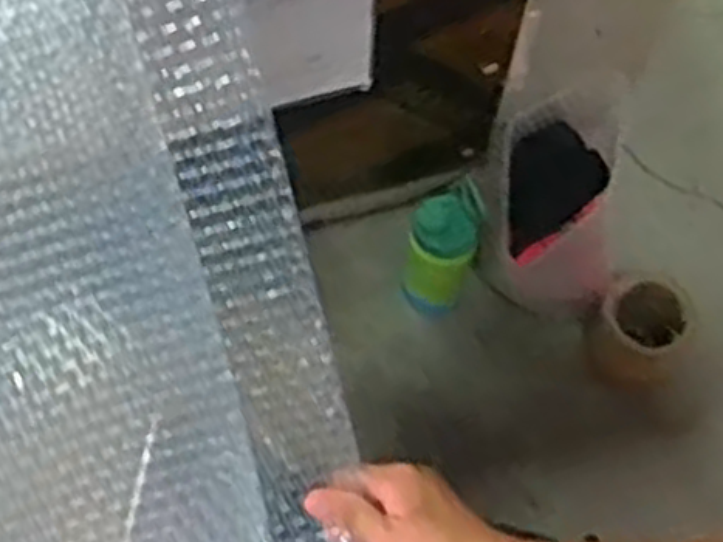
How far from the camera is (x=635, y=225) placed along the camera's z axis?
1.36m

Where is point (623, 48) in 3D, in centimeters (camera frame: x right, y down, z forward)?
(26.3, -22.9, 106.9)

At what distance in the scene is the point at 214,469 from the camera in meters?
0.59

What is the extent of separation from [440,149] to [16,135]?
72.1 centimetres

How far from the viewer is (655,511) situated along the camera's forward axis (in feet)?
4.17

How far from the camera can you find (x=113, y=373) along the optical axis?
56.7cm

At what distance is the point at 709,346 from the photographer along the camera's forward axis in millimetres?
1318

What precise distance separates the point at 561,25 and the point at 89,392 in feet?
2.07

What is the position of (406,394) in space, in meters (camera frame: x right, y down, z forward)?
(0.047, 0.138, 1.258)

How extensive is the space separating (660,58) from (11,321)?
1042 millimetres

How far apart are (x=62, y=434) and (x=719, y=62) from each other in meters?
1.07

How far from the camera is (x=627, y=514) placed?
127.0 centimetres

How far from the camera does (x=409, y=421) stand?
4.112ft

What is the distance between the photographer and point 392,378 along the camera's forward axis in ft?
4.13

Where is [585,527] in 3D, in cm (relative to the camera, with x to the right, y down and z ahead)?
(24.7, 28.2, 125.7)

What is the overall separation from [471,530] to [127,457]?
190 millimetres

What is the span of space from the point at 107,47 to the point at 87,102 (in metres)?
0.03

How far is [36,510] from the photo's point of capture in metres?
0.57
